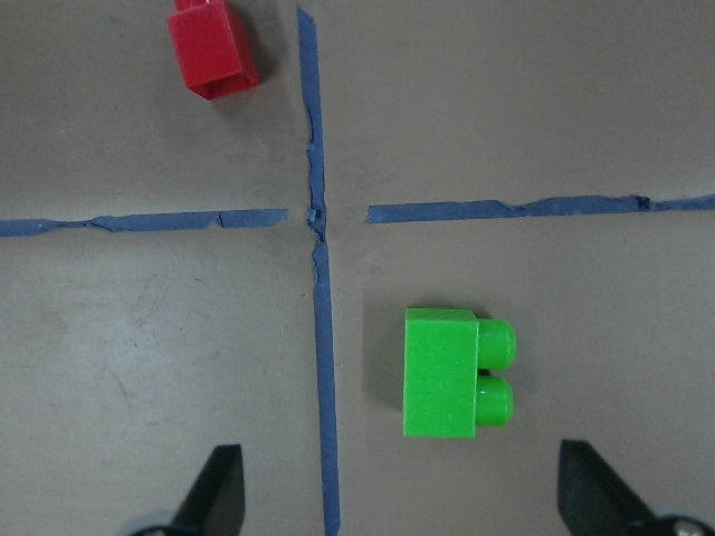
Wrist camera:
<question>What's the remaining forward stroke to the red block at <207, 32>?</question>
<answer>0.116 metres</answer>
<question>Please find the distance between the green block at <450, 401> and the gripper's fingertips.</question>
<answer>0.113 metres</answer>
<question>How far does the red block at <207, 32> sit to either side of the jaws?</question>
<answer>left by 0.088 metres</answer>
